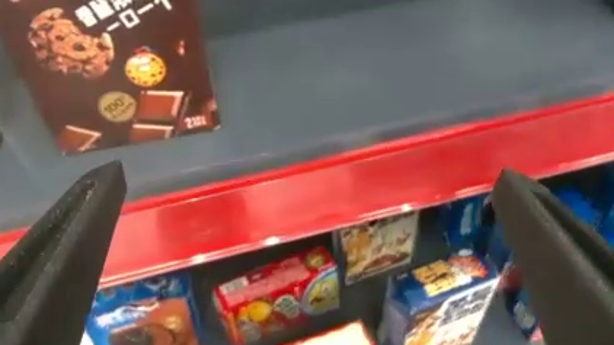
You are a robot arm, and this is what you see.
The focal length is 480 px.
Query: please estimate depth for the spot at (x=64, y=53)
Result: 0.211 metres or so.
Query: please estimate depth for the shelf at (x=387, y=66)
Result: 0.313 metres or so.
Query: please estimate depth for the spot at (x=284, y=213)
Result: 0.251 metres or so.
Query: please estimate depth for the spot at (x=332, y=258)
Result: 0.580 metres or so.
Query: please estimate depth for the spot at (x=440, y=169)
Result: 0.273 metres or so.
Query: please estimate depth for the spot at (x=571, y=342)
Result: 0.094 metres or so.
